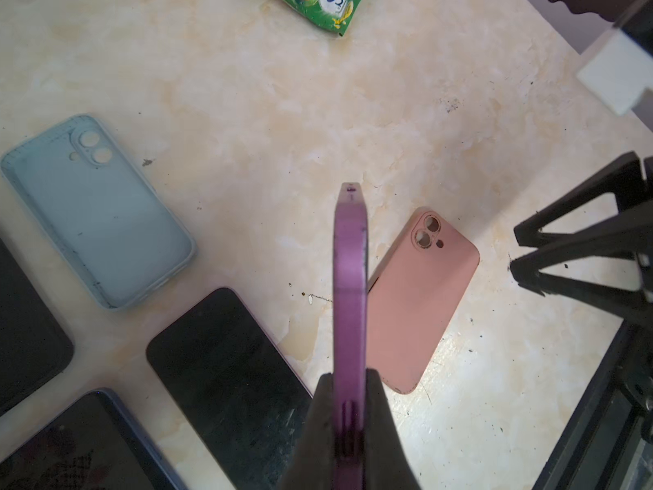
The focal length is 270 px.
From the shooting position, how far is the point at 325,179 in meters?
0.267

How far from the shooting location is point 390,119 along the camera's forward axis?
29.6cm

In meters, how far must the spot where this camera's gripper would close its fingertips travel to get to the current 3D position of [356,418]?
0.031

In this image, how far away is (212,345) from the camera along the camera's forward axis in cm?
21.3

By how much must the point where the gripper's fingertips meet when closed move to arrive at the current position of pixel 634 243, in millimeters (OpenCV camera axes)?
(143, -47, 26)

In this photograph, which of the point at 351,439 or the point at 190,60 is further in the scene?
the point at 190,60

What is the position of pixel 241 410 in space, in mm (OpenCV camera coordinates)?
(-60, 111, 207)

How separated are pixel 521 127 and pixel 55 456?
505 millimetres

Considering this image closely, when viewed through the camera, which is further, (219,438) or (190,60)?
(190,60)

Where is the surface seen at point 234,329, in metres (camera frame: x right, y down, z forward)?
(-0.069, 0.060, 0.217)

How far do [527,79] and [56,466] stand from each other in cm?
57.5

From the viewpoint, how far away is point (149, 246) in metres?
0.231

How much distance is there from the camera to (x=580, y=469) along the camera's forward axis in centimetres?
23.3

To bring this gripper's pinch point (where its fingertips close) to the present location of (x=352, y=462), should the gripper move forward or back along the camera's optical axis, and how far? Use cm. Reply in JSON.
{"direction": "back", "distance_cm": 2.8}

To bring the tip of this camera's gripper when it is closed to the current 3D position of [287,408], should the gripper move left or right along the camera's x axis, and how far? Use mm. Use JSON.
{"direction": "left", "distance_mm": 33}

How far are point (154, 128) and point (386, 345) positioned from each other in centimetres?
27.3

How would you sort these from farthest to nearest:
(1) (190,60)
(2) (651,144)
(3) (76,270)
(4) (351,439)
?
(2) (651,144)
(1) (190,60)
(3) (76,270)
(4) (351,439)

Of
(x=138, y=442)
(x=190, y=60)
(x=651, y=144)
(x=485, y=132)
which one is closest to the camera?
(x=138, y=442)

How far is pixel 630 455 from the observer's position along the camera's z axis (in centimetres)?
24.0

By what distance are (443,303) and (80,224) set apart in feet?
1.009

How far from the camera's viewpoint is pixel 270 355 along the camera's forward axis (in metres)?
0.217

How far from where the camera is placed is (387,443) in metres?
0.064

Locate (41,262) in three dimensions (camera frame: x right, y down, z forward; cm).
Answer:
(-20.9, 1.2, 21.9)

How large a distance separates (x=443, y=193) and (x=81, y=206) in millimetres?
326

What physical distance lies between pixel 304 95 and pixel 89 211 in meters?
0.213

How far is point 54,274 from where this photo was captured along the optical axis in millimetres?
218

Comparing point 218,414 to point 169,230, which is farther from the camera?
point 169,230
